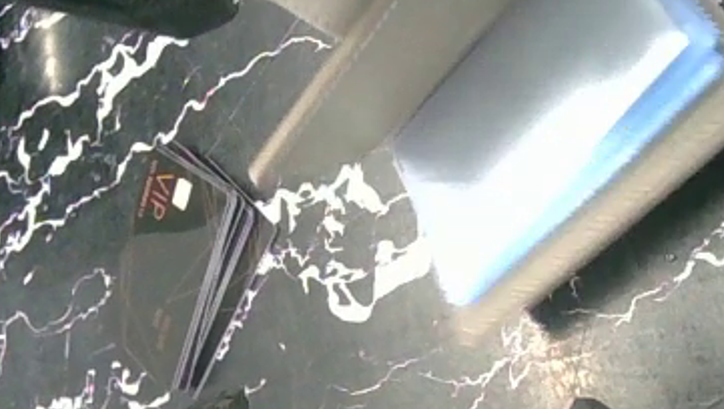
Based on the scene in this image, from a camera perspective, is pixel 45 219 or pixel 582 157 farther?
pixel 45 219

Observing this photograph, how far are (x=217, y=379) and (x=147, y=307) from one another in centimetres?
4.2

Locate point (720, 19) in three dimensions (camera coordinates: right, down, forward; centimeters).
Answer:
(8.5, -4.3, 20.5)

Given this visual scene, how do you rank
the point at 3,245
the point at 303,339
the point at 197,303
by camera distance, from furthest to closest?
the point at 3,245
the point at 197,303
the point at 303,339

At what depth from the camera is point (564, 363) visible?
0.803ft

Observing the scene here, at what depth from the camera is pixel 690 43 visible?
0.194 m

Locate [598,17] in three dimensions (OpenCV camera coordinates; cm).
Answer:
(5.7, -4.4, 21.1)

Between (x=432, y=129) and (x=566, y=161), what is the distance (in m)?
0.045

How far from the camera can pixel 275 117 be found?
332mm

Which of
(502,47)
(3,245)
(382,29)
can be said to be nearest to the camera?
(382,29)

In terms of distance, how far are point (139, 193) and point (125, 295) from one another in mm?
46

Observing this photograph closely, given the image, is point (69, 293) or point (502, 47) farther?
point (69, 293)

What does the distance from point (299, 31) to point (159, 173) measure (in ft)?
0.274

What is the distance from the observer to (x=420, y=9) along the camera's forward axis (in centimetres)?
20.7

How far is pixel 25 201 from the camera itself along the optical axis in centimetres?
45.1

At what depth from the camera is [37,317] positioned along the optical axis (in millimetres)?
439

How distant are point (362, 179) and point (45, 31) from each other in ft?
0.731

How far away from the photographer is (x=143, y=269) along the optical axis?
1.181ft

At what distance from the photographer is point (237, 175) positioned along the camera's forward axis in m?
0.344

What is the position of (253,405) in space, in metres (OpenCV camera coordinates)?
(-0.041, 0.078, 0.330)

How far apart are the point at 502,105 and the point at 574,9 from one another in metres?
0.030

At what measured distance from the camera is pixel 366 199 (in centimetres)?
29.9
